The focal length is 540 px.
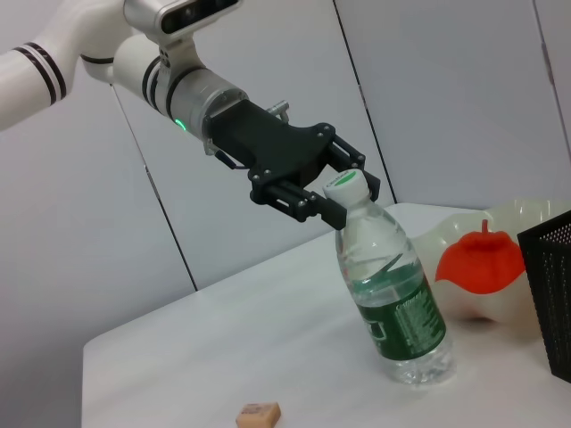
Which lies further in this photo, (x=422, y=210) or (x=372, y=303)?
(x=422, y=210)

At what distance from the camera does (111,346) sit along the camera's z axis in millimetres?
784

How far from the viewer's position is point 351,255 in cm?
41.6

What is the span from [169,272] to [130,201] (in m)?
0.13

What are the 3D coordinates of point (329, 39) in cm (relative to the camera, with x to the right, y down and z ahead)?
(6.6, -30.6, 94.5)

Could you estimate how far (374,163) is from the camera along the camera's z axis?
1002 millimetres

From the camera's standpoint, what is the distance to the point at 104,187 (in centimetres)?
85.6

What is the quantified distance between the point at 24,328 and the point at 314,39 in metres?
0.66

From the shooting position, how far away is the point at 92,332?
0.87 m

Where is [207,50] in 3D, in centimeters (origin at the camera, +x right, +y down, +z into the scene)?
(-13.6, -26.7, 88.0)

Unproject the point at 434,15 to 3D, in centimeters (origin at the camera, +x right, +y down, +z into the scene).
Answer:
(19.3, -27.1, 74.0)

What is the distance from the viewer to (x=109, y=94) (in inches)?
33.13

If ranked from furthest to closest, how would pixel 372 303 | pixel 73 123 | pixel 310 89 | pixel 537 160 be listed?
pixel 310 89 → pixel 73 123 → pixel 537 160 → pixel 372 303

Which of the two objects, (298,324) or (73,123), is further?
(73,123)

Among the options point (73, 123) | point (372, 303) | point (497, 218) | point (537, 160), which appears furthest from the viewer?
point (73, 123)

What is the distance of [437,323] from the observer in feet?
1.38

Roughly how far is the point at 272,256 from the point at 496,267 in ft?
1.72

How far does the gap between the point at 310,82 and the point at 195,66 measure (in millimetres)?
522

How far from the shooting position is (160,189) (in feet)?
2.90

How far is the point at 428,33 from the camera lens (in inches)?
30.04

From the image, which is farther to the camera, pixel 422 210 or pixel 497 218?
pixel 422 210

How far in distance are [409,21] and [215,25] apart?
0.31 meters

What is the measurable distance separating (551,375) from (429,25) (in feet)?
1.73
